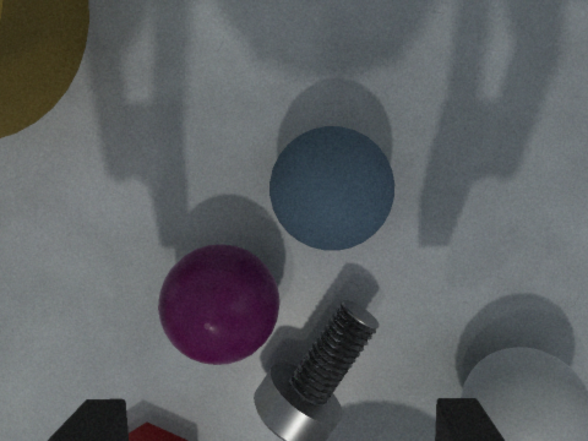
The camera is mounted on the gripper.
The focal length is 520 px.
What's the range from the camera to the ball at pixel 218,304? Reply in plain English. 15.5 centimeters, roughly.
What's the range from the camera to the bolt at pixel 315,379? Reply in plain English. 17.6 centimeters, roughly.
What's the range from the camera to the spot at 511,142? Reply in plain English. 17.9 centimeters, roughly.
